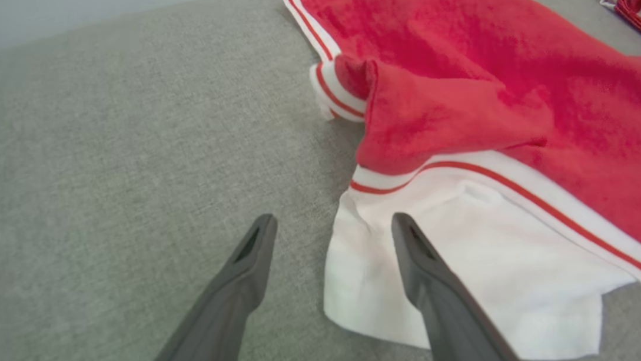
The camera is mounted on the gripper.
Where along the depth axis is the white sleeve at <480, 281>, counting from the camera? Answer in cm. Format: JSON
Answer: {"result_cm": 11.0}
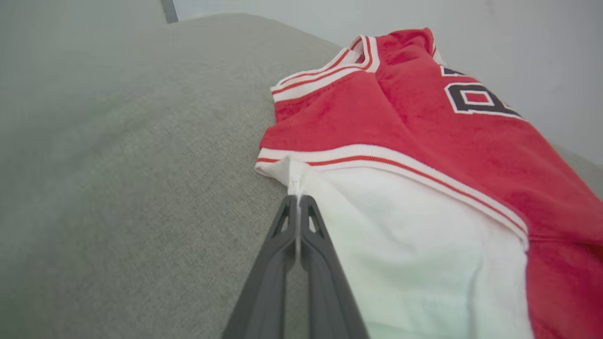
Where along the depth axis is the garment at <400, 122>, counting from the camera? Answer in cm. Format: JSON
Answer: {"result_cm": 13.8}
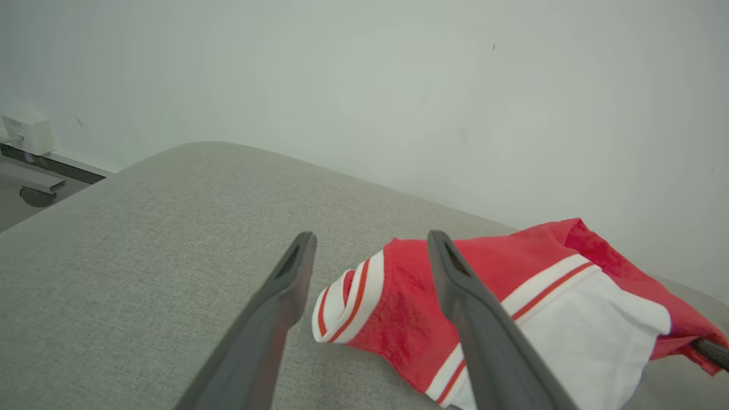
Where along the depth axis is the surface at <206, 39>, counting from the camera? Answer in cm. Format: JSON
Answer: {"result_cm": 54.3}
